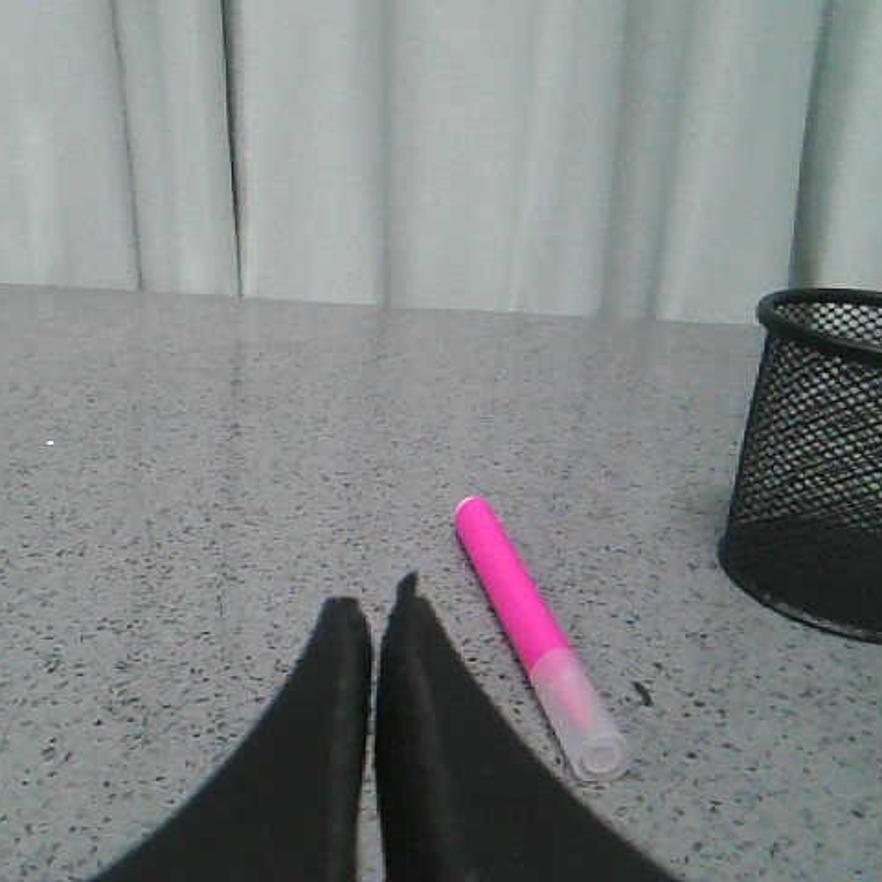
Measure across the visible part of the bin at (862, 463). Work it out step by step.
Physical size: about 12.7 cm
Opposite edges: (841, 289), (841, 634)
Size in pixels = 634 - 289 = 345 px
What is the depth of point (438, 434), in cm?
43.7
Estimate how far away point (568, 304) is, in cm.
66.2
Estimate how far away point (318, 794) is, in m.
0.07
